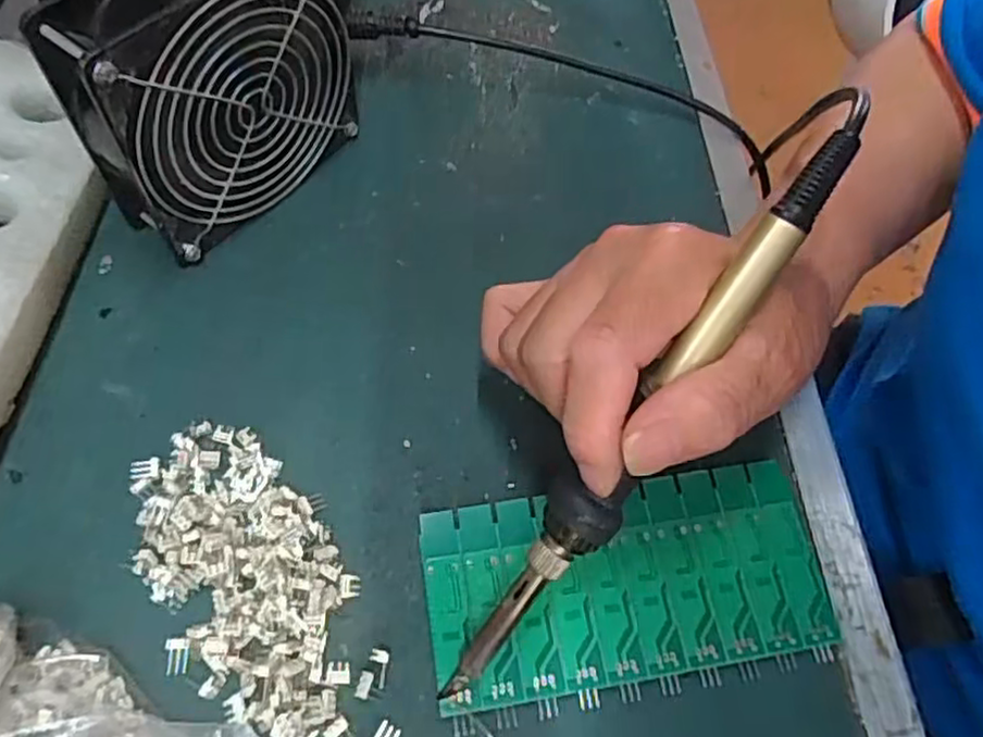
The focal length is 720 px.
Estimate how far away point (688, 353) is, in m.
0.210
